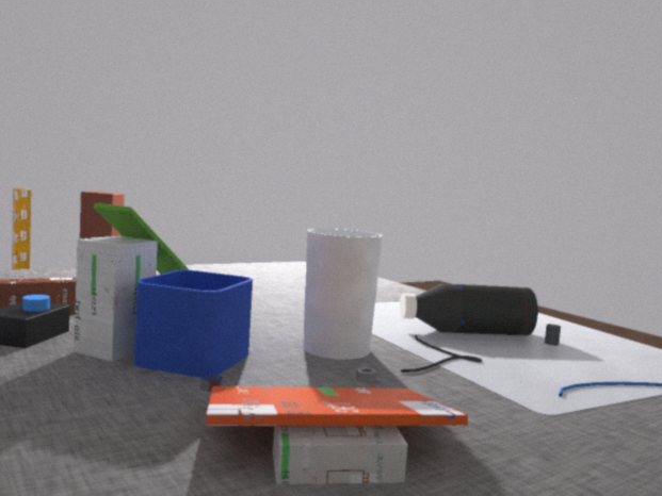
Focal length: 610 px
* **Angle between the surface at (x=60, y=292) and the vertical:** 0°
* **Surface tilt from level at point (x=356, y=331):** 88°
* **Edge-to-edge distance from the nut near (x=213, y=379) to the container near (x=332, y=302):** 0.127 m
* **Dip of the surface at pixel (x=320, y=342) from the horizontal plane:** 88°
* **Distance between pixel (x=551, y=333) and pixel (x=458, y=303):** 0.113 m
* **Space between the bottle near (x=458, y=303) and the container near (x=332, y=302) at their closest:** 0.077 m
